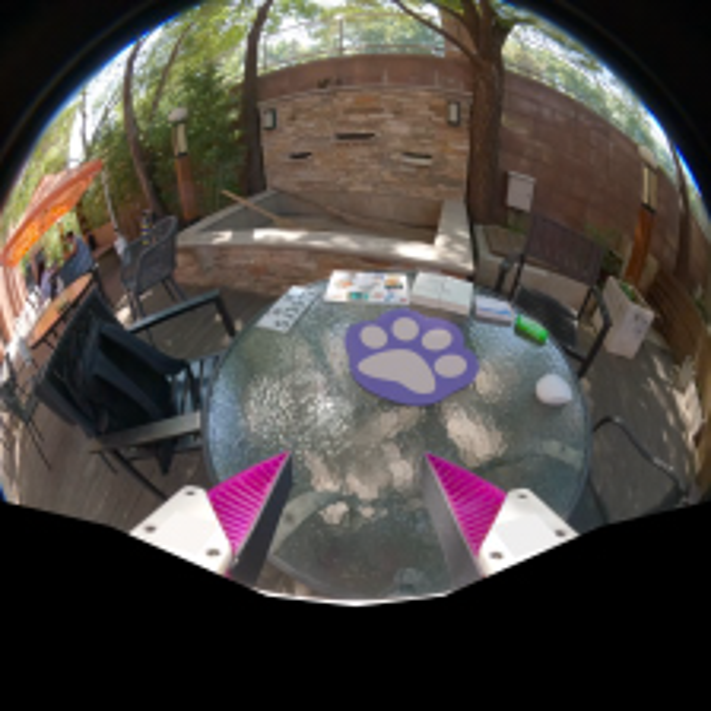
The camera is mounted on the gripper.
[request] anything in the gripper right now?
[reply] No, it's empty
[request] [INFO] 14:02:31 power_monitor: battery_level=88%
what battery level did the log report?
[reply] 88%
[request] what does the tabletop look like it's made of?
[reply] Textured glass
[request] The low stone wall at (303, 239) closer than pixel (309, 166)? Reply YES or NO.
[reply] YES.
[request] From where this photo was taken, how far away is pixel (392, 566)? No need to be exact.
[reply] Approx. 28 centimetres.
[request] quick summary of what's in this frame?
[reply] A gripper with pink-lined fingers is over an outdoor patio table holding a purple paw-print mat, some papers and a few small items, with chairs and a stone wall around it.
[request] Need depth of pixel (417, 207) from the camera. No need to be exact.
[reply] Approx. 293 centimetres.
